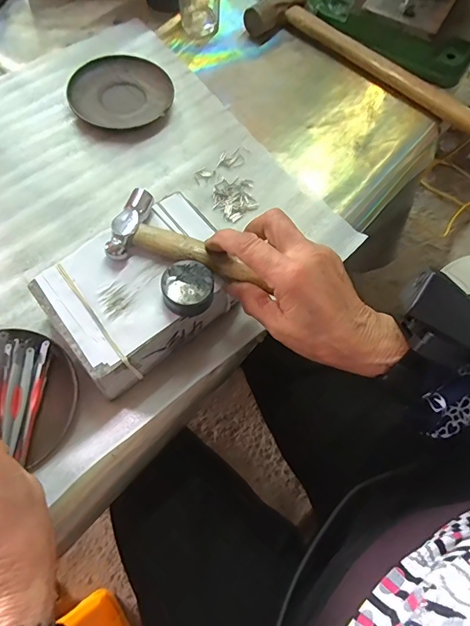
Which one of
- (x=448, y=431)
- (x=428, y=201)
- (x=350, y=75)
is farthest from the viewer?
(x=428, y=201)

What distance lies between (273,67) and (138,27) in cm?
18.5

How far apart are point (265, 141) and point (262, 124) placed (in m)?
0.026

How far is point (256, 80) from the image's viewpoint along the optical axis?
0.524m

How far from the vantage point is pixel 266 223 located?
30.6 cm

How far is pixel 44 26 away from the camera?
55.0 centimetres

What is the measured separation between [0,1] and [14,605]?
67.6 centimetres

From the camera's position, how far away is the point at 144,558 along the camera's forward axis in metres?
0.396

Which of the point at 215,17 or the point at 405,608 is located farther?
the point at 215,17

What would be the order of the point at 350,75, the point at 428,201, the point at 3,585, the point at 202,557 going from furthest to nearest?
the point at 428,201 → the point at 350,75 → the point at 202,557 → the point at 3,585

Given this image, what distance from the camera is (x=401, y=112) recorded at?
1.696 ft

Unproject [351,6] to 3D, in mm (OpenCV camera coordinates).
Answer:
(154, -405, 564)

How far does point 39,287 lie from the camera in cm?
32.2

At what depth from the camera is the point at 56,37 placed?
534 mm

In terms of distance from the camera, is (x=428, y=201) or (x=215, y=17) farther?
(x=428, y=201)

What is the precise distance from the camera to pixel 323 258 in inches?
11.42

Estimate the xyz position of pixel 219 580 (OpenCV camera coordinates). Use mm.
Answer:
(-14, 238, 380)

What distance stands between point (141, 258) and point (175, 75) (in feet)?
0.972

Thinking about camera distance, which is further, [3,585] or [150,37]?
[150,37]

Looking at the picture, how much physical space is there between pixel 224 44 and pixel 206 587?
625 mm

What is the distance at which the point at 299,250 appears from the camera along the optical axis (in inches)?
11.37

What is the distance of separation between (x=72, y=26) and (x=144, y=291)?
435 millimetres

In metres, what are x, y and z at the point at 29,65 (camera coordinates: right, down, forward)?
(-0.246, -0.297, 0.512)
